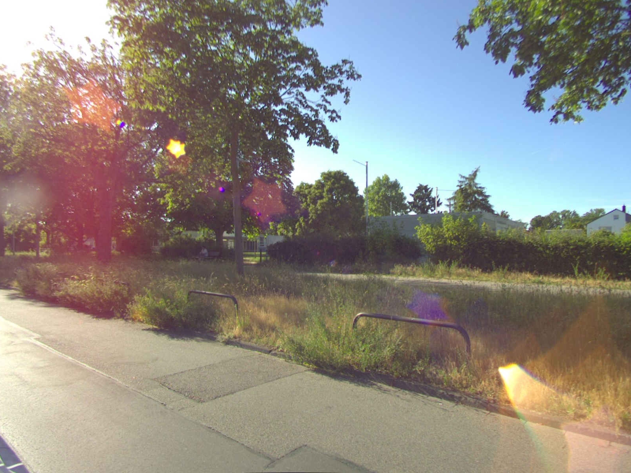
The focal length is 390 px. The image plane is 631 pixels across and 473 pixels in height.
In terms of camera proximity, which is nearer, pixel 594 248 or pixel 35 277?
pixel 35 277

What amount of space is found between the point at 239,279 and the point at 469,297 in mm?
5329

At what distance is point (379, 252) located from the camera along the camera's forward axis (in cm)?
1786

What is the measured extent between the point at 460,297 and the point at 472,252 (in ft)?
23.4

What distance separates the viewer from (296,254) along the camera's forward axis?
823 inches

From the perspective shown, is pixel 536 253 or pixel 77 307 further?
pixel 536 253

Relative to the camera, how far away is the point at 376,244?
17.6m

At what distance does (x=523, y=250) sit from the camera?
14.4 metres

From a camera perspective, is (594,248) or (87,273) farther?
(594,248)

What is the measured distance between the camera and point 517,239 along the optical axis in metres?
14.7

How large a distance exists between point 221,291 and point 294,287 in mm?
1909

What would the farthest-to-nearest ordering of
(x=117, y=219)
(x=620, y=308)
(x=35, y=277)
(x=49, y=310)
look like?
1. (x=117, y=219)
2. (x=35, y=277)
3. (x=49, y=310)
4. (x=620, y=308)

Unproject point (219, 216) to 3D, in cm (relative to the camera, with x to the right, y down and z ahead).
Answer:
(-594, -119, 2415)

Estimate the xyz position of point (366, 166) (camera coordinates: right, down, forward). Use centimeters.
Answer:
(294, -399, 2306)

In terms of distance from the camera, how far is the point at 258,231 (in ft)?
102

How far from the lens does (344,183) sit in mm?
39129

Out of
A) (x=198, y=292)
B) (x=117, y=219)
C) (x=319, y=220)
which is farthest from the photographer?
(x=117, y=219)

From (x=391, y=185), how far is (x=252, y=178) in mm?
45706

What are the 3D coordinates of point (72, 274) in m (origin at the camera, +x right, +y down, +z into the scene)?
(-6.92, 1.04, 10.85)

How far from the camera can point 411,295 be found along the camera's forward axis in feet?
31.4

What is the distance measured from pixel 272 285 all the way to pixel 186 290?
6.83ft

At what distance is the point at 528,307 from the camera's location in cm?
686

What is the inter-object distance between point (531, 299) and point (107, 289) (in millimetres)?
8985
